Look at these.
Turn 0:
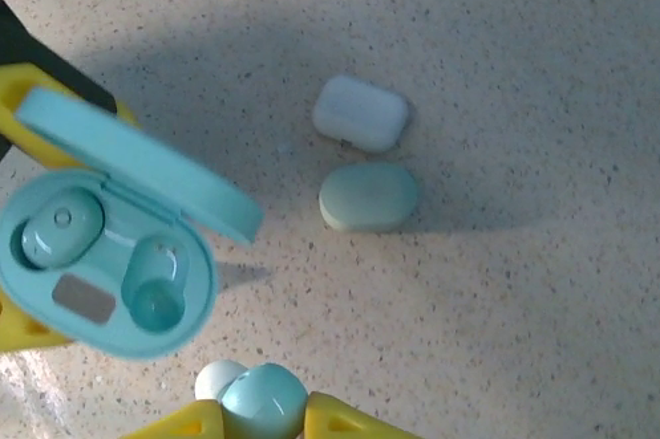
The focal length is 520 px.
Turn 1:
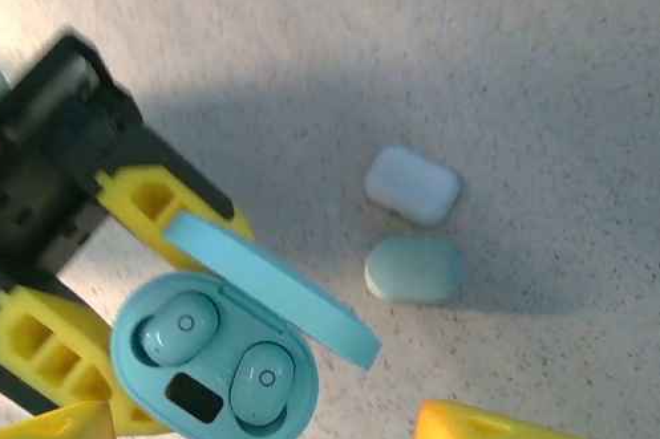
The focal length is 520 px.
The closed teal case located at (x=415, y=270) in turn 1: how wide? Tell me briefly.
About 1.7 inches.
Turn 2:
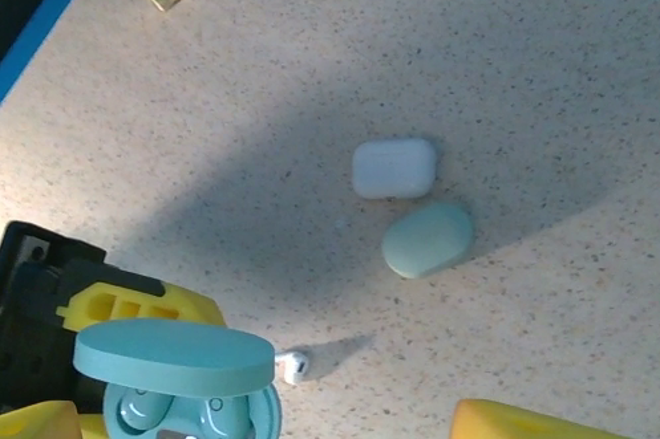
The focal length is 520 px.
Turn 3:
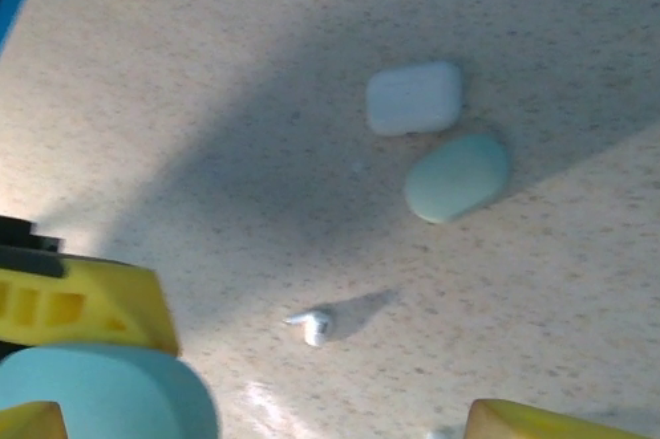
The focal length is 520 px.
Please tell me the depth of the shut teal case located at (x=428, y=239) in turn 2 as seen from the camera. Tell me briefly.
13.4 inches or so.
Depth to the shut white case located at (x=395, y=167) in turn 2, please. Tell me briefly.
Around 14.6 inches.
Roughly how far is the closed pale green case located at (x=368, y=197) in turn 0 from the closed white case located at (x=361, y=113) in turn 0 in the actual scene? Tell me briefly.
It's about 2.5 inches.
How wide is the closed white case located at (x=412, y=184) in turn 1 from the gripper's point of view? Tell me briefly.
Looks like 2.3 inches.
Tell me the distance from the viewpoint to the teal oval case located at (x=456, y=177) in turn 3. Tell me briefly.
I'd say 11.7 inches.
